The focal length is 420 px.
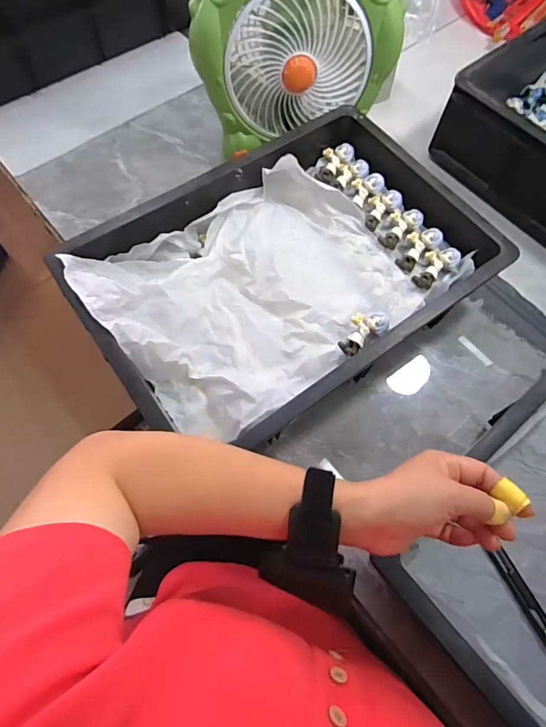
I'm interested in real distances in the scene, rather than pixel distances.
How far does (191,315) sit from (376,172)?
32.2cm

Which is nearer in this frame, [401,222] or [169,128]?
[401,222]

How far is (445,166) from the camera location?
0.661 metres

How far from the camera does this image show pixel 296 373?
1.521 ft

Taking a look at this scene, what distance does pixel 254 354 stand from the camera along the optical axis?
1.565 ft

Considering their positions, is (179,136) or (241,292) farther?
(179,136)

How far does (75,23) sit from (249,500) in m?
0.765

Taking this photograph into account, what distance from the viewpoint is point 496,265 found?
475 mm

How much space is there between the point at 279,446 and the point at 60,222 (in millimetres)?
438

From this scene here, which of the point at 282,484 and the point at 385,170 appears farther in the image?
the point at 385,170

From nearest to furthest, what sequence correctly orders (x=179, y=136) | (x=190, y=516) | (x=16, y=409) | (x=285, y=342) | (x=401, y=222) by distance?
1. (x=190, y=516)
2. (x=285, y=342)
3. (x=401, y=222)
4. (x=179, y=136)
5. (x=16, y=409)

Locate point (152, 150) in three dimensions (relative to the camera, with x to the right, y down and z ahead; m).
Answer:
(-0.186, -0.328, 0.643)

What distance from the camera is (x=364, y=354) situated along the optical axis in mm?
423

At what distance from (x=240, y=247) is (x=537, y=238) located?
0.428 m

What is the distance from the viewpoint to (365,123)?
55.7 cm

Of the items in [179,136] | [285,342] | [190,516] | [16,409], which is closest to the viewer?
[190,516]

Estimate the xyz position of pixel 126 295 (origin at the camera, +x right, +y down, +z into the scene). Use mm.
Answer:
(-159, -74, 454)

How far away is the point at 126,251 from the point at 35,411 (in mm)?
1353

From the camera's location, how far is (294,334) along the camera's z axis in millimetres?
489

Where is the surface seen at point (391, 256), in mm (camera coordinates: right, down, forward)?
(156, -142, 551)

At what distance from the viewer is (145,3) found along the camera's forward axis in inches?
26.72

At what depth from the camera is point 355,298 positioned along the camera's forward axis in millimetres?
518

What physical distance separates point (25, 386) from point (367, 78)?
1529mm
